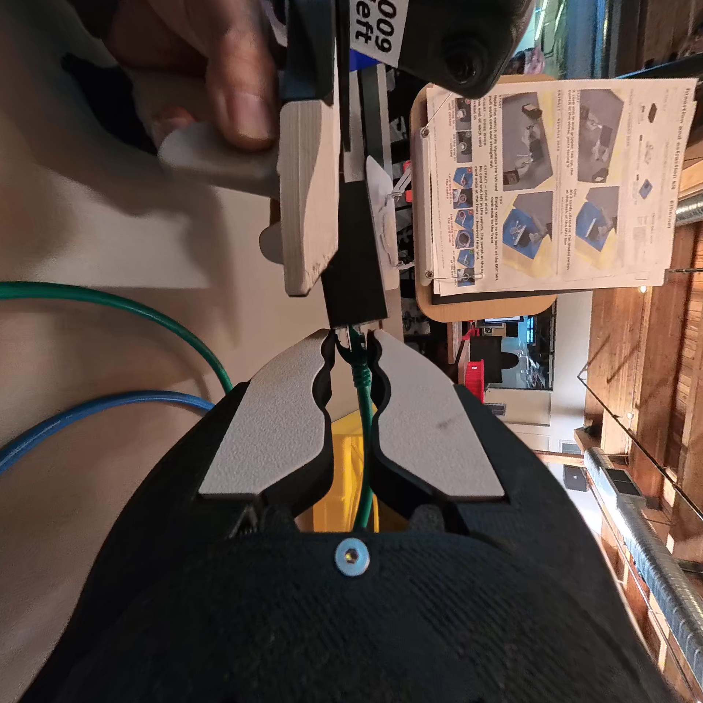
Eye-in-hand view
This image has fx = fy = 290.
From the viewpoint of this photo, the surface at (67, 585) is 0.136 metres away.
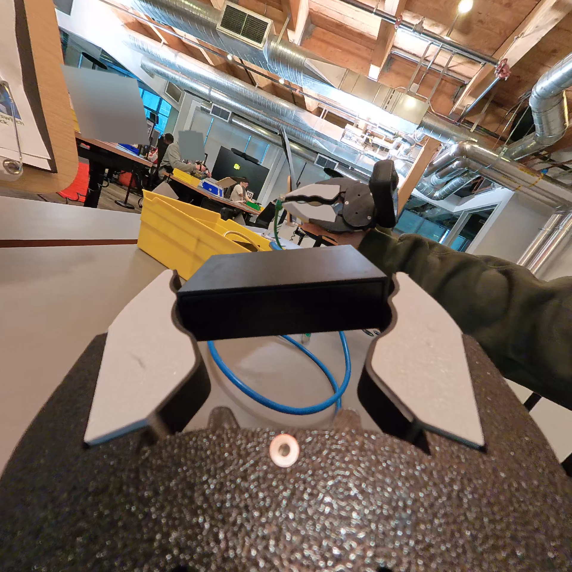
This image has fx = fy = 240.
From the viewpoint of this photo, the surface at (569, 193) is 2.794 metres away.
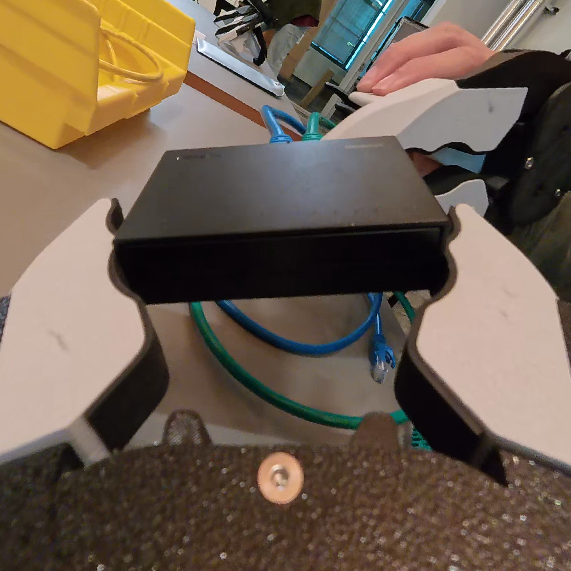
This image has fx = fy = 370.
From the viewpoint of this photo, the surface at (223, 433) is 0.181 metres away.
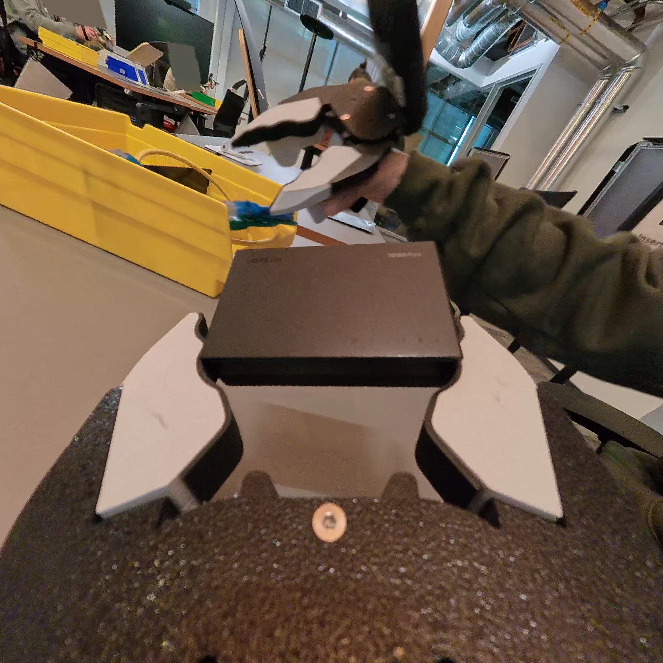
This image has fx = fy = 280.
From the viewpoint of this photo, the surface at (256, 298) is 0.101 metres away.
